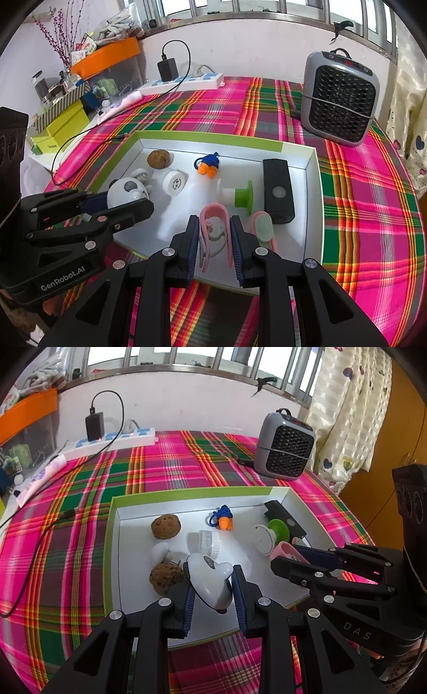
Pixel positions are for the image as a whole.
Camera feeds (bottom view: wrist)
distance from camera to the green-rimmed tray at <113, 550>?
roughly 5.1 inches
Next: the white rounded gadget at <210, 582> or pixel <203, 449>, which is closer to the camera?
the white rounded gadget at <210, 582>
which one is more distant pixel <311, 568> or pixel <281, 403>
pixel <281, 403>
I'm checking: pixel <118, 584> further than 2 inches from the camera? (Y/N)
Y
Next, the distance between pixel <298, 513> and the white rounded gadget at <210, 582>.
roughly 7.1 inches
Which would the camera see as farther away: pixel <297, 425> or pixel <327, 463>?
pixel <327, 463>
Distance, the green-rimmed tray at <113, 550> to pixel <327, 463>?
roughly 32.1 inches
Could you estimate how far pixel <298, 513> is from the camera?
roughly 8.4 inches
